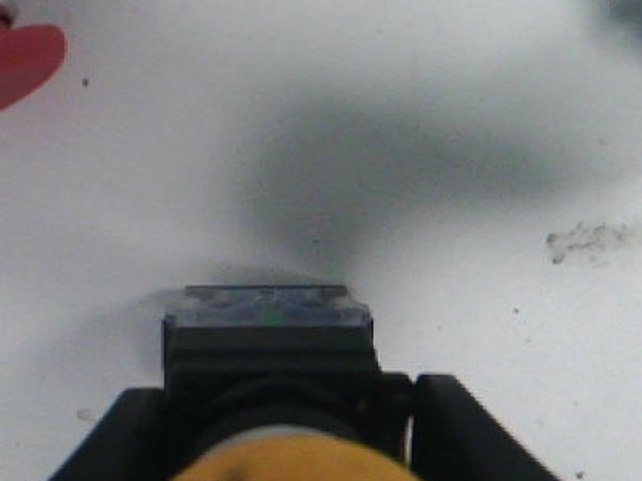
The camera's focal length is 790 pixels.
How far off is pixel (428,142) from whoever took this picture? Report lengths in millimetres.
153 millimetres

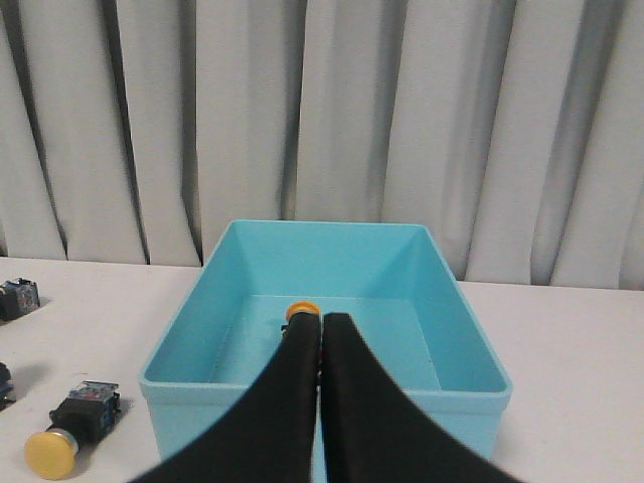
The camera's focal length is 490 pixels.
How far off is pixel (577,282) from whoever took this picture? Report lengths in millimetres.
670 millimetres

